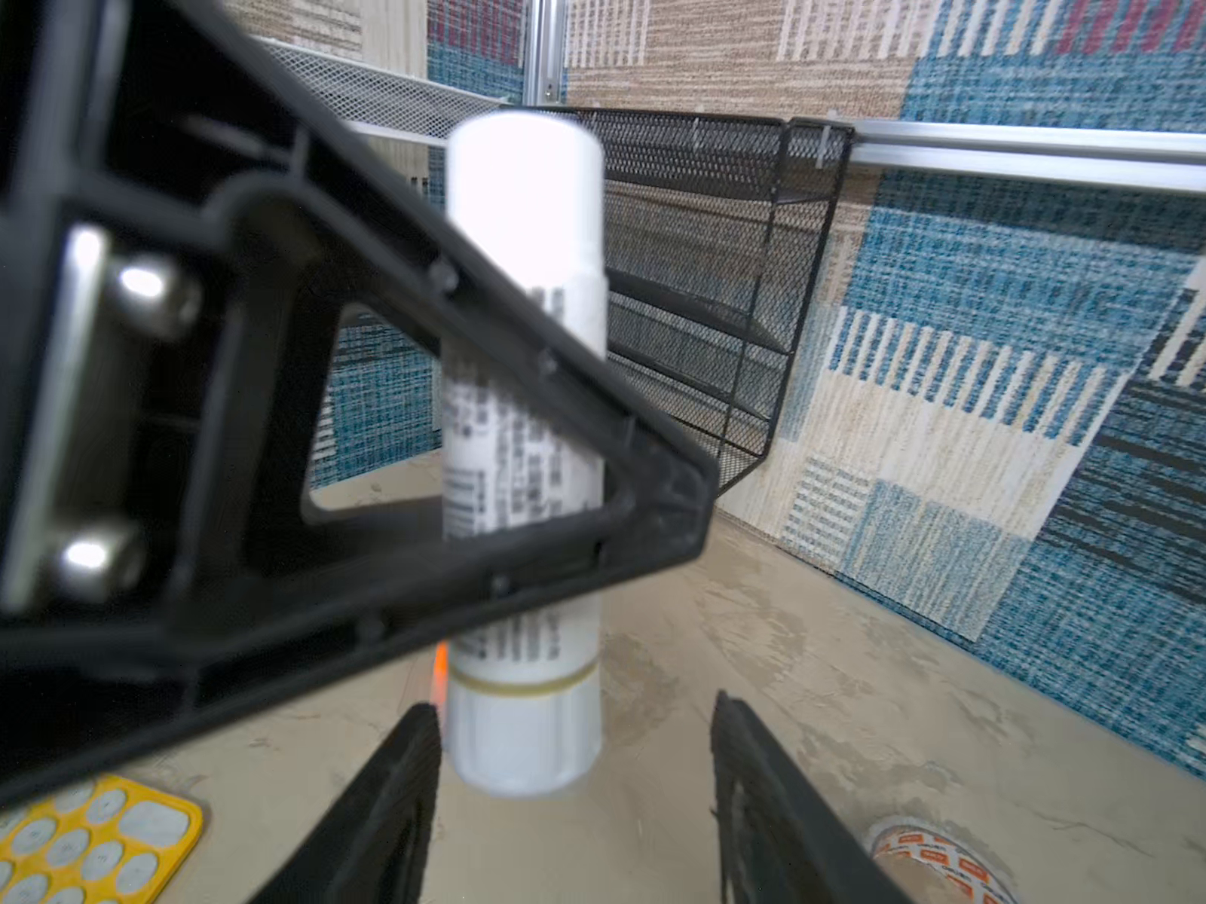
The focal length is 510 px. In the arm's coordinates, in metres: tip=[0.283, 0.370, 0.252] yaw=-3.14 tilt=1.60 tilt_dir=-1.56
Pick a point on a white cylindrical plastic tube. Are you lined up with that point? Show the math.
White cylindrical plastic tube: pixel (524, 234)
Going straight down, the gripper lands at: (573, 736)
Error right in the image: about -0.016 m
Error up in the image: about 0.010 m
Image right, in the arm's axes = (cos(yaw), sin(yaw)) = (cos(-3.14), sin(-3.14)) = (-1.000, -0.002)
Image up, in the arm's axes = (-sin(yaw), cos(yaw)) = (0.002, -1.000)
Move = error right * image right + error up * image up = -0.016 * (-1.000, -0.002) + 0.010 * (0.002, -1.000) = (0.016, -0.010) m
New position = tip + move = (0.283, 0.370) + (0.016, -0.010) = (0.299, 0.360) m
Distance to move = sqrt(0.016^2 + (-0.010)^2) = 0.019 m
Lined up (within 0.02 m)? 0.019 < 0.02, so yes
